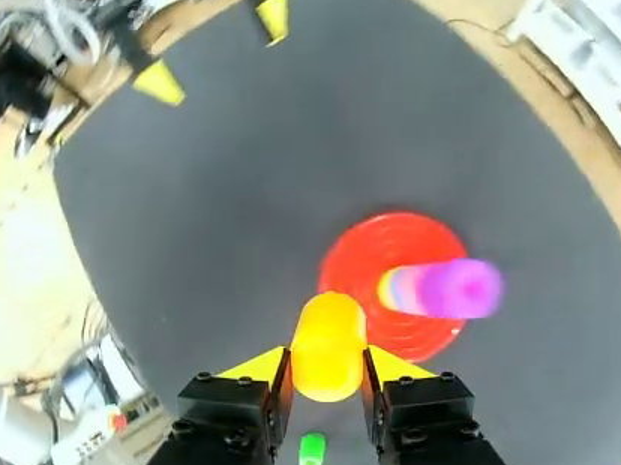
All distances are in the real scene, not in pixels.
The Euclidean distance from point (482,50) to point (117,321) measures 1.61 meters.
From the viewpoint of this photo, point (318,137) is 0.39 meters away.
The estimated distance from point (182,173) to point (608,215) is 0.63 meters.
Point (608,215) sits 0.32 meters from the camera.
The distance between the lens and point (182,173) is 0.40 meters.
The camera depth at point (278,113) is 0.40 meters.
